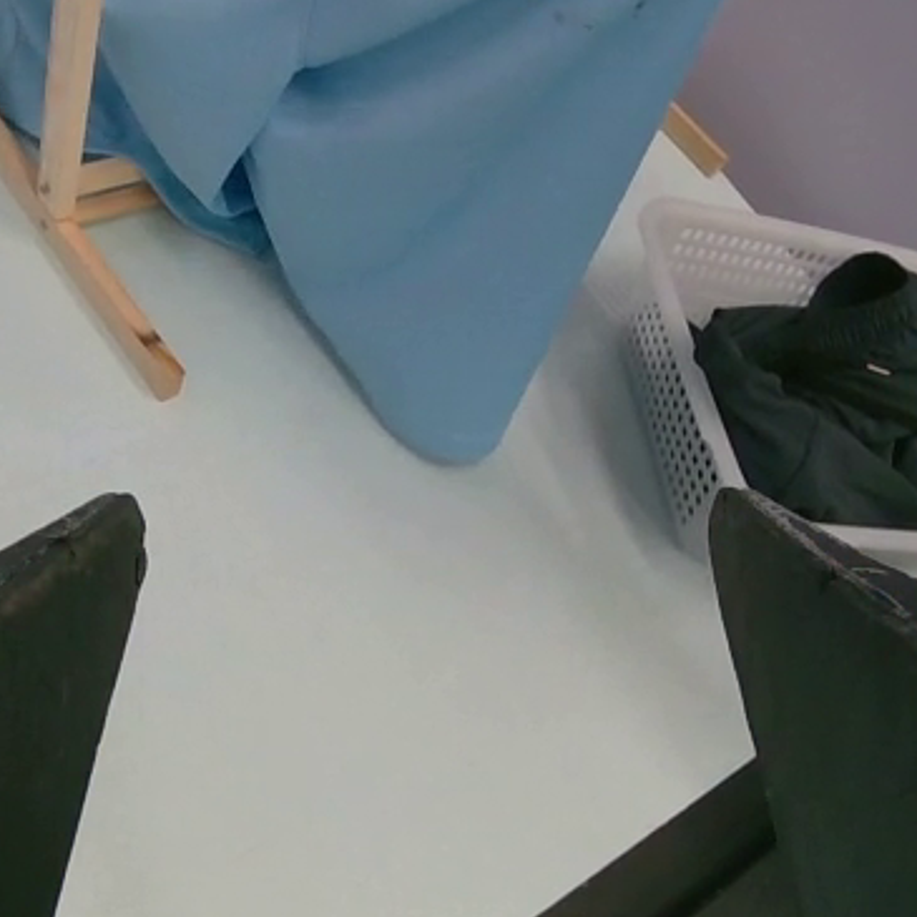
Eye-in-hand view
Q1. What direction, left or right, puts the gripper in line with the blue shorts seen at (390,74)?
A1. left

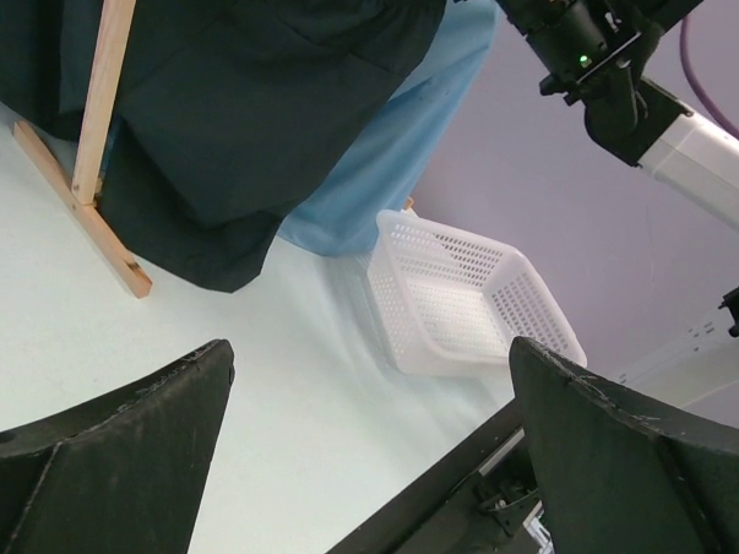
Q2. What direction, left or right, puts the gripper in line with the black shorts seen at (246,91)?
A2. left

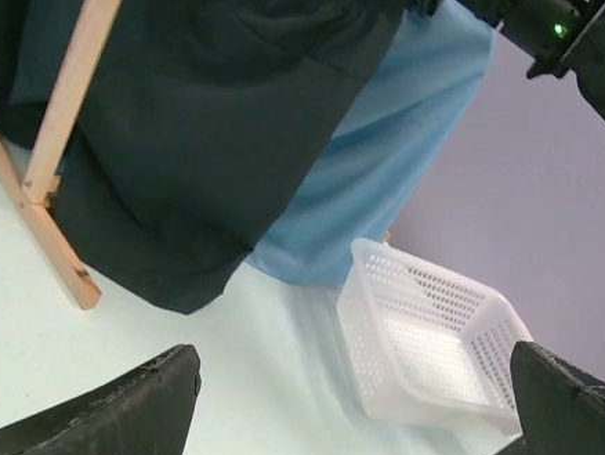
Q3. What direction, left or right, puts the gripper in line with the black shorts seen at (236,61)?
A3. left

